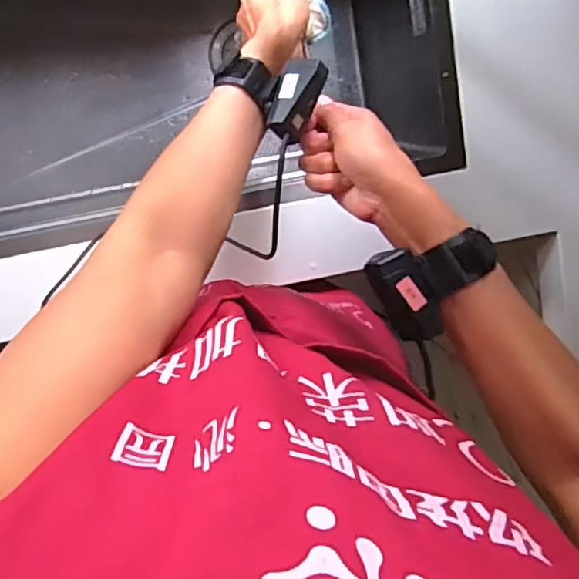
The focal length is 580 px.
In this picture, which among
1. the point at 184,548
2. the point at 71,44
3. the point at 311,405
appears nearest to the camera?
the point at 184,548

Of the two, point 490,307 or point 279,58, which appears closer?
point 490,307

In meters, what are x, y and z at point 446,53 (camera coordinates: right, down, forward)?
(0.182, -0.284, 0.696)

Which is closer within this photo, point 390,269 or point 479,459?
point 479,459

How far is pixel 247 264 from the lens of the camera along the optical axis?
67.4 cm

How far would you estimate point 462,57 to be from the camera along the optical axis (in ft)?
2.467

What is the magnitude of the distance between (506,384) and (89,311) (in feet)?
1.001

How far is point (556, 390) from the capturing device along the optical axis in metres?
0.439

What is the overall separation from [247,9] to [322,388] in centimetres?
40.0

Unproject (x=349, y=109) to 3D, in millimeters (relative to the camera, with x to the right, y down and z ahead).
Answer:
(50, -160, 504)

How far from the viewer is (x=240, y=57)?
1.567 feet

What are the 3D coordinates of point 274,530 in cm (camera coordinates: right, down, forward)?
(-0.7, 8.0, 20.9)

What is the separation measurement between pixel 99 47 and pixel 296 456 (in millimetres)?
857

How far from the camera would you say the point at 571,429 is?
432 millimetres

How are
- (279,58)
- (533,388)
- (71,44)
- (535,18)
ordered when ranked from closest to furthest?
(533,388)
(279,58)
(535,18)
(71,44)

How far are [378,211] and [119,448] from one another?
0.302 metres

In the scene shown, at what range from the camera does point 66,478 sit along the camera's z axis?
217mm

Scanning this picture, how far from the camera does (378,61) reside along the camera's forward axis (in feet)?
2.733

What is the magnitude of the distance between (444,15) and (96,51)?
54.4 cm

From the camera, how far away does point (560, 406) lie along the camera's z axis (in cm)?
43.6

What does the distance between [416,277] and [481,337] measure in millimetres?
63

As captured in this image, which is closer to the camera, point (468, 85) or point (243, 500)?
point (243, 500)

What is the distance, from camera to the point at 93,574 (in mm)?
189
